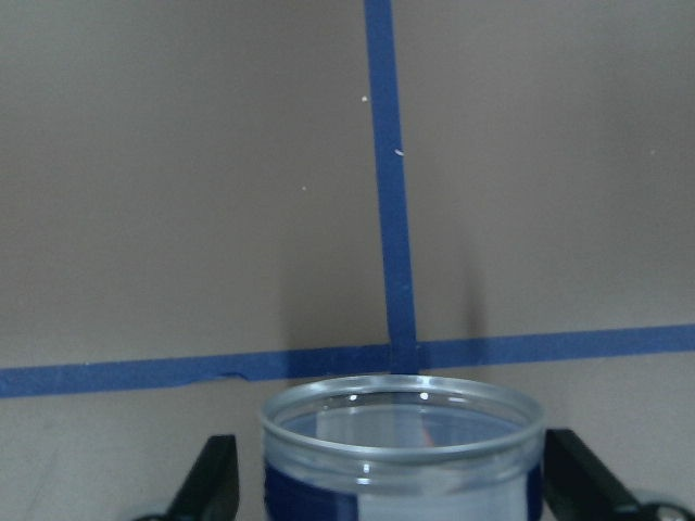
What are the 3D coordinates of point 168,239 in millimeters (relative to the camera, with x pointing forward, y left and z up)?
(174, 64, 6)

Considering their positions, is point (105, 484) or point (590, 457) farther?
point (105, 484)

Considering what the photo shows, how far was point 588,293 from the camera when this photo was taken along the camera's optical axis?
18.5 cm

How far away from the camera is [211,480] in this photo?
11.8cm

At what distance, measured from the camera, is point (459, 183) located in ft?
0.60

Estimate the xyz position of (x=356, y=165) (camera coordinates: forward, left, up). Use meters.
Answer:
(0.180, -0.001, 0.033)

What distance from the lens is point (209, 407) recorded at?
0.569 ft

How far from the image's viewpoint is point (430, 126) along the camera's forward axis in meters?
0.18

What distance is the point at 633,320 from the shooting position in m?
0.19

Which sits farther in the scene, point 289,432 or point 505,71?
point 505,71

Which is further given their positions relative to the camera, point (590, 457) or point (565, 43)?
point (565, 43)

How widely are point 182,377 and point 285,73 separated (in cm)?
11.3

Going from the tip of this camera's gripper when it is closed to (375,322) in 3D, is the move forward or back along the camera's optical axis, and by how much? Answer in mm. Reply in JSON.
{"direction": "forward", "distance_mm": 19}

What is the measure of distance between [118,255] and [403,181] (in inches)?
4.05

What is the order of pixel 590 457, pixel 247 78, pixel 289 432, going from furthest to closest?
1. pixel 247 78
2. pixel 289 432
3. pixel 590 457

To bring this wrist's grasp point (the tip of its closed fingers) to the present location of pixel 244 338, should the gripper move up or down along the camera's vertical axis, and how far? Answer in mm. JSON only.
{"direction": "up", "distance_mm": 32}

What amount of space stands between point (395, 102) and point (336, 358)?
0.10 metres

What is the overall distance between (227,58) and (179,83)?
1.9cm

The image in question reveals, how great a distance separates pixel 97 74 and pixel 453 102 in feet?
0.41

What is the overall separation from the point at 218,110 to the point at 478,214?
100 mm

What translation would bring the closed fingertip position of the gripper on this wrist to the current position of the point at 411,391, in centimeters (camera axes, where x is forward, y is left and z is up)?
(1.7, -0.9, 1.3)

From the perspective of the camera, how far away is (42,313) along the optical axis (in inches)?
6.71

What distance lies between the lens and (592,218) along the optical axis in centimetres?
18.6

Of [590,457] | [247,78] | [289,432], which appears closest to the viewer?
[590,457]

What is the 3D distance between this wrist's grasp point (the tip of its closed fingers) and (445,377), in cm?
3.4

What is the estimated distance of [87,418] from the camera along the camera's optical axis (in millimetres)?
170

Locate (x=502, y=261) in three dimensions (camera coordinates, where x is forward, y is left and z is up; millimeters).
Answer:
(183, -54, -1)
